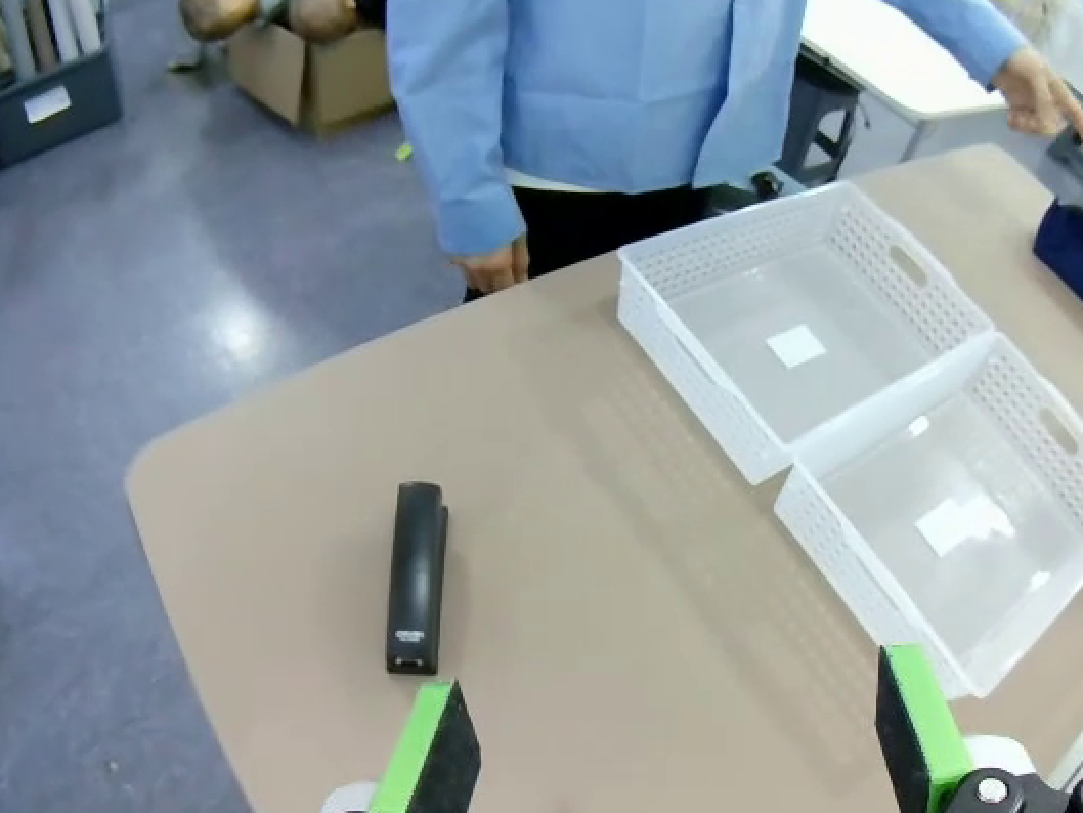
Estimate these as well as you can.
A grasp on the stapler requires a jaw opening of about 0.033 m.
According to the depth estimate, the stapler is 0.436 m from the camera.
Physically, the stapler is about 0.121 m in length.
